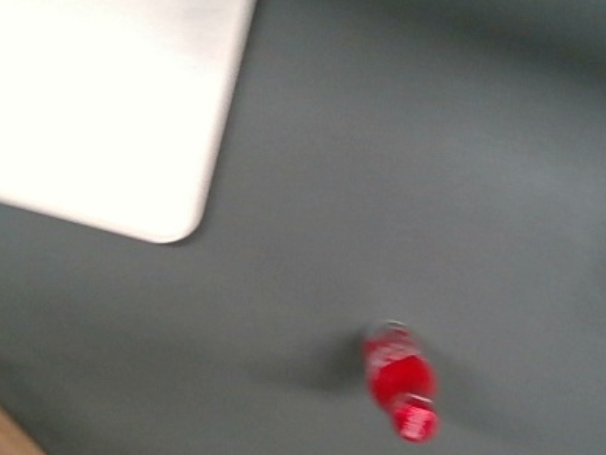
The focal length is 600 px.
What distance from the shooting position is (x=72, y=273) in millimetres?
588

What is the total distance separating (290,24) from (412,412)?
0.36 metres

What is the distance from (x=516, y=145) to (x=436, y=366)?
22.6 cm

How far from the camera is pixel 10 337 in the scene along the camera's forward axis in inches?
23.47

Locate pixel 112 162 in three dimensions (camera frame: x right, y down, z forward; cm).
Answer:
(-17.8, -6.0, 57.6)

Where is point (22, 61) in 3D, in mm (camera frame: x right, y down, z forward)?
(-257, -151, 572)

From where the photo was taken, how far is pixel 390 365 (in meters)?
0.47

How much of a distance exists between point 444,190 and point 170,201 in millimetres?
259

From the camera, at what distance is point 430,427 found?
0.40 metres

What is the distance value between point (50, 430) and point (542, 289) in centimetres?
51.2

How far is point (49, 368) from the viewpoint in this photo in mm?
597

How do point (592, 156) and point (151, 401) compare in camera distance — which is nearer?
point (592, 156)

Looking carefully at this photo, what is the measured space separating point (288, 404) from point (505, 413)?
21.8 centimetres

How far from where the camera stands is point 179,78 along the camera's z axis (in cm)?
56.7

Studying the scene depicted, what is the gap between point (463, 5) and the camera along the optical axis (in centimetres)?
55.2

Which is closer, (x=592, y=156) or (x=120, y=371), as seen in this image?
(x=592, y=156)

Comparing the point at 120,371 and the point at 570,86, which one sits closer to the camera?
the point at 570,86

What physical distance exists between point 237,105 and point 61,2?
0.597ft

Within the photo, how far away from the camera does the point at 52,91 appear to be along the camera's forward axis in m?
0.57

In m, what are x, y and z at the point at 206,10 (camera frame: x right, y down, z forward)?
(-0.086, -0.195, 0.561)

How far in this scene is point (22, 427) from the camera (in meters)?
0.60
